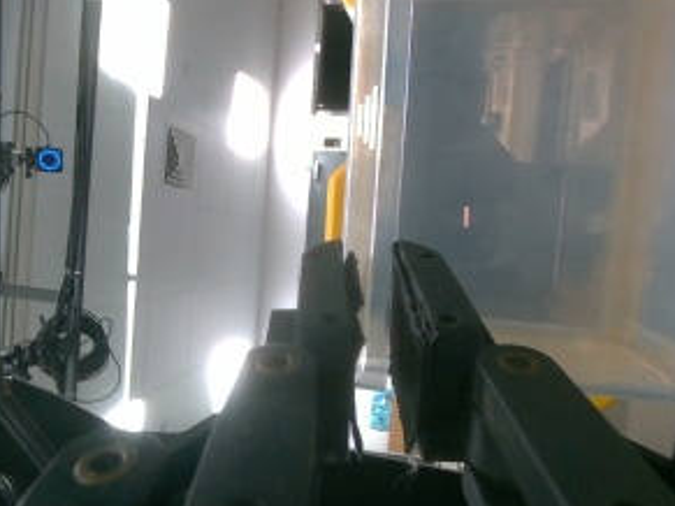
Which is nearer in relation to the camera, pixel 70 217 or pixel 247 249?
pixel 70 217

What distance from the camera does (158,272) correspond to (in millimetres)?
3147

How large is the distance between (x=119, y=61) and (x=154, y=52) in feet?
1.08

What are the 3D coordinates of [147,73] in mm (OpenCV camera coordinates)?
(-1169, -1104, 3035)

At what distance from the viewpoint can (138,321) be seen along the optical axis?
2964 millimetres

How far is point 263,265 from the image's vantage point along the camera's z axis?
438.2 cm

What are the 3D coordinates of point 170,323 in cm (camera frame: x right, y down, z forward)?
(-109.8, 46.4, 326.0)

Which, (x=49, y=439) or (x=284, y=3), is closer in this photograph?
(x=49, y=439)

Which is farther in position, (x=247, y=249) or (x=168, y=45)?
(x=247, y=249)

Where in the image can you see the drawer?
(569, 184)

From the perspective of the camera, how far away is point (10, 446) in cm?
125.9

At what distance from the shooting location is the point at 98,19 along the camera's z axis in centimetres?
167.7

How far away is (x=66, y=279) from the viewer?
5.398ft

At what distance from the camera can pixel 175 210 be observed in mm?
3302

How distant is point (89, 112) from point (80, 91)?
72 mm

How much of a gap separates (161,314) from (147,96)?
4.448 feet

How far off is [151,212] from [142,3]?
125.9cm

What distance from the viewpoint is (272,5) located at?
4.42m
